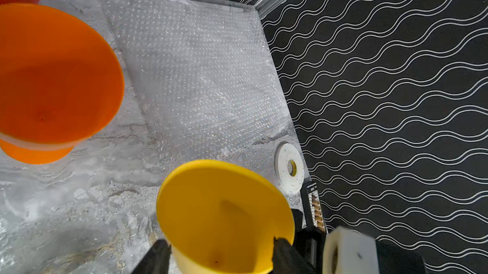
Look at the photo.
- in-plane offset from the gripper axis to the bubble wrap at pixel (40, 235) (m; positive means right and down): -0.202, 0.109
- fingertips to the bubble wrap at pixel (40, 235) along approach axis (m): 0.098
